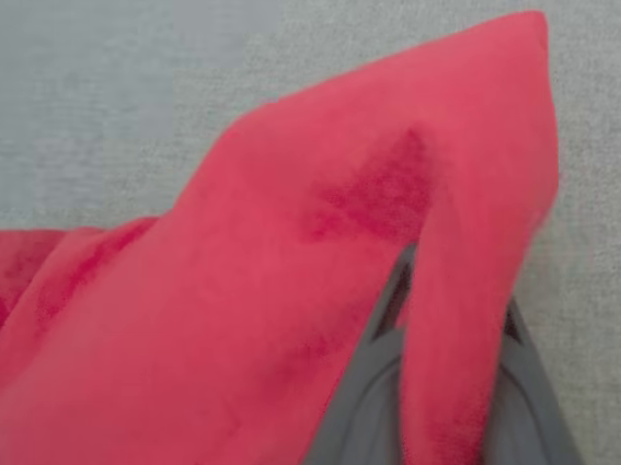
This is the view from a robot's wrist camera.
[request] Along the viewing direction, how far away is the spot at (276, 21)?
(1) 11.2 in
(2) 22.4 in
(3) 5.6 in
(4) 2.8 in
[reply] 1
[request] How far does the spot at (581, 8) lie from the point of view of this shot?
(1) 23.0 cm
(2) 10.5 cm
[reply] 1
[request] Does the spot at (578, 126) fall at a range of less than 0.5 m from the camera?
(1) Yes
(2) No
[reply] 1
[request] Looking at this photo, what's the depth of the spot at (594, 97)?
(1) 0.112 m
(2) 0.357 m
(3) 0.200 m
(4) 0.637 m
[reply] 3
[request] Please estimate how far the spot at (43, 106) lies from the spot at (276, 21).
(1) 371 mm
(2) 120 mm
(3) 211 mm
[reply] 2
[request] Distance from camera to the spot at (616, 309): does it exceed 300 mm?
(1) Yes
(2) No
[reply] 2
